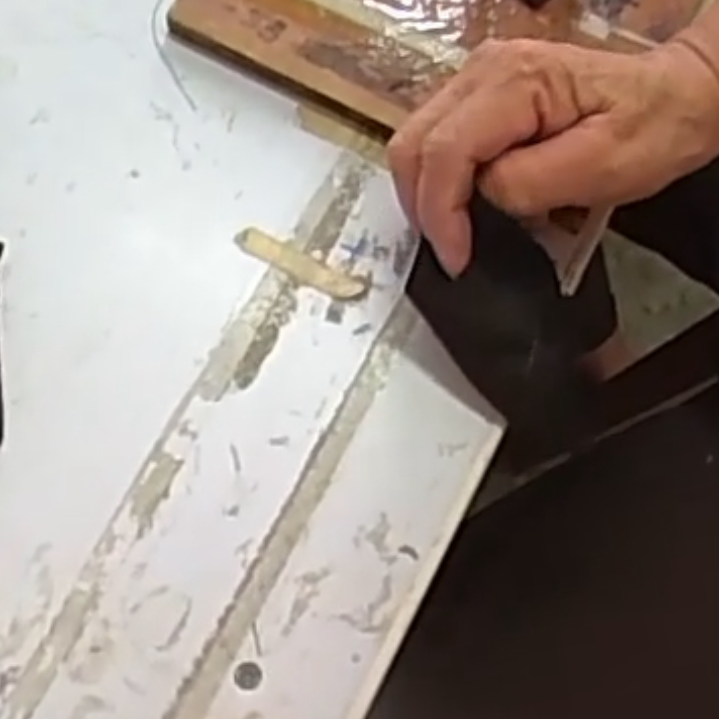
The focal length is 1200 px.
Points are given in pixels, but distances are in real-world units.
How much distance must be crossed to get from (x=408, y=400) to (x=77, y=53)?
186 mm

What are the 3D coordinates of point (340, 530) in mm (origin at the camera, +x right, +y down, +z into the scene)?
(-7, 54, 405)

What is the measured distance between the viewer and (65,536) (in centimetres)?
40.2

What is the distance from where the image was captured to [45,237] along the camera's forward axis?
0.432 m

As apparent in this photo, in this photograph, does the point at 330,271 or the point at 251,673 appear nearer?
the point at 251,673

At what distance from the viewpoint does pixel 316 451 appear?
41.4 cm

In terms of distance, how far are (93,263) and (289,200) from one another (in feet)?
0.245

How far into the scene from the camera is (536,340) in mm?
409

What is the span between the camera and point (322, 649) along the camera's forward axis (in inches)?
15.52

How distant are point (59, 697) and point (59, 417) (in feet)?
0.289

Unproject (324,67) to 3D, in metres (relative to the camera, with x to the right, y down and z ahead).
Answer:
(-0.013, -0.111, 0.448)

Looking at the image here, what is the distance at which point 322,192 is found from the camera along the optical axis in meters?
0.442

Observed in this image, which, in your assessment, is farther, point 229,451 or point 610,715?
point 610,715

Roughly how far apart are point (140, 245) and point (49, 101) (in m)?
0.069

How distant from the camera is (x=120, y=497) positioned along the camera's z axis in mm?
408

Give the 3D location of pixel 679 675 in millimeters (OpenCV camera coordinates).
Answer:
(113, 110, 454)

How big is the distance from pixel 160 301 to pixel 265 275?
39mm

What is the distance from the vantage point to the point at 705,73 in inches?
15.39

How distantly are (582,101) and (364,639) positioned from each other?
0.596ft

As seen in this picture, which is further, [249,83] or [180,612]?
[249,83]

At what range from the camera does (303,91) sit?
1.478 feet
